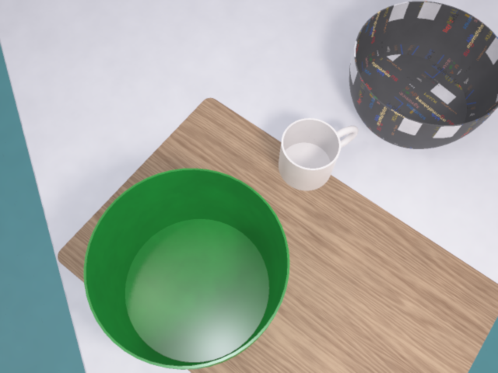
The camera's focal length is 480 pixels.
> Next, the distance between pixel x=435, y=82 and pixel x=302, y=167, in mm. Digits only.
299
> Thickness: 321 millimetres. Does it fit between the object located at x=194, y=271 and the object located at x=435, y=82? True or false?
False.
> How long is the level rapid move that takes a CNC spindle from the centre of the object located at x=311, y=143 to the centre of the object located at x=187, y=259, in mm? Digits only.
229
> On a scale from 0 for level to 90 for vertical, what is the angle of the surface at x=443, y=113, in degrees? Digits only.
0
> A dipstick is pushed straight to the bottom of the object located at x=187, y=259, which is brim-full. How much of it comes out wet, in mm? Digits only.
124
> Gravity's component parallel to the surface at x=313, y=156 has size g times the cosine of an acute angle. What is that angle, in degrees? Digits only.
90
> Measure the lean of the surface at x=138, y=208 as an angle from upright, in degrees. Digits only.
5
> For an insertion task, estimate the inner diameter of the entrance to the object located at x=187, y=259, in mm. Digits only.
210
